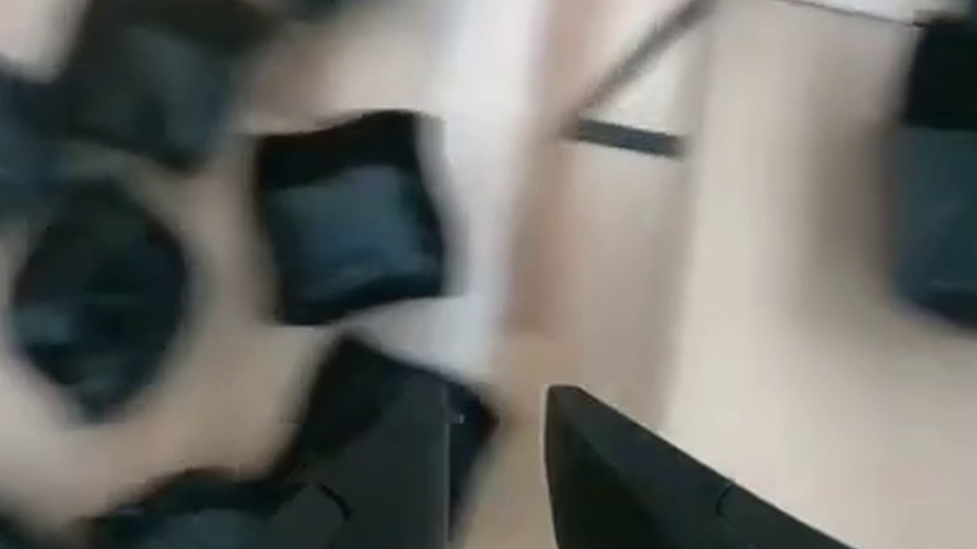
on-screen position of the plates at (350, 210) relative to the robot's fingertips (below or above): above
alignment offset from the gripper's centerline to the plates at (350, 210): left 4.3 centimetres / down 4.1 centimetres
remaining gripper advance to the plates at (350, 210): 23.8 centimetres
